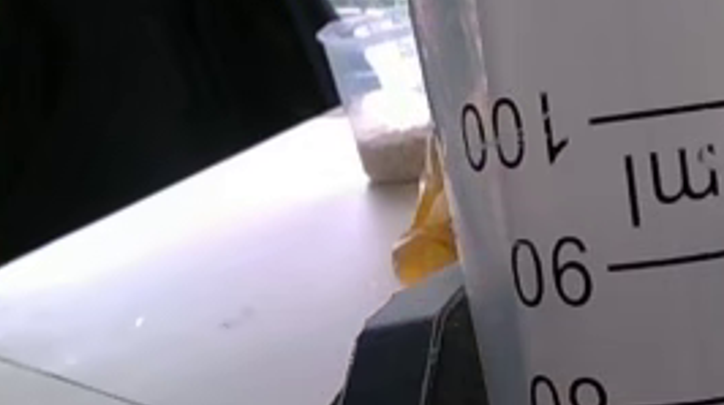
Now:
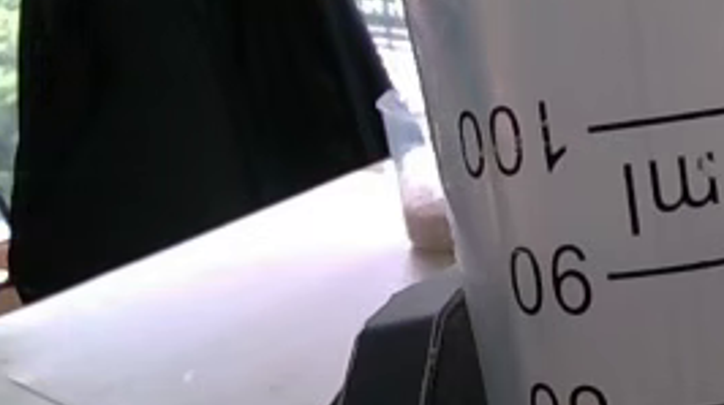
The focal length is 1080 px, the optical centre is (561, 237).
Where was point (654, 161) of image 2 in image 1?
moved
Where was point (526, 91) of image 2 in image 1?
moved
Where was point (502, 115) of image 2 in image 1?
moved
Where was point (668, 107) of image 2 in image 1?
moved
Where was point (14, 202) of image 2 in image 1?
out of view
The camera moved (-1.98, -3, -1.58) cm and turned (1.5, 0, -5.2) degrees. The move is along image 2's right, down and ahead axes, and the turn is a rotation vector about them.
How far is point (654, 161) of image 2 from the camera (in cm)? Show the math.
Same point in image 1: it moved, so can't triangulate
Depth by eye ≈ 7.4 cm
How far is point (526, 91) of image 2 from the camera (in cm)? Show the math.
Same point in image 1: it moved, so can't triangulate
Depth by eye ≈ 7.5 cm
